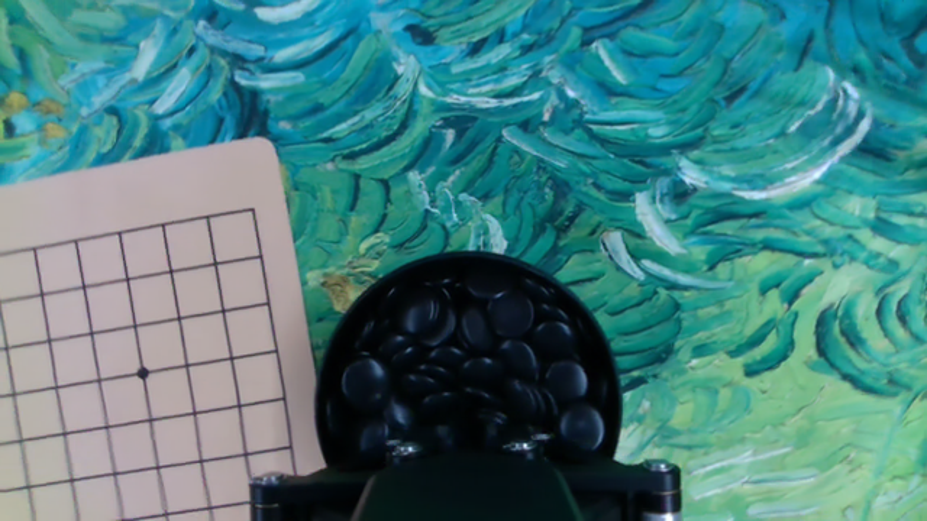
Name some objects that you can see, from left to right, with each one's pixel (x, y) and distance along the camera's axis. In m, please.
1. black go stone: [365, 384]; 0.284 m
2. black go stone: [417, 311]; 0.287 m
3. black go stone: [452, 358]; 0.288 m
4. black bowl: [454, 350]; 0.288 m
5. black go stone: [477, 335]; 0.287 m
6. black go stone: [483, 372]; 0.287 m
7. black go stone: [490, 284]; 0.283 m
8. black go stone: [512, 314]; 0.285 m
9. black go stone: [519, 359]; 0.286 m
10. black go stone: [552, 340]; 0.285 m
11. black go stone: [567, 381]; 0.284 m
12. black go stone: [581, 426]; 0.281 m

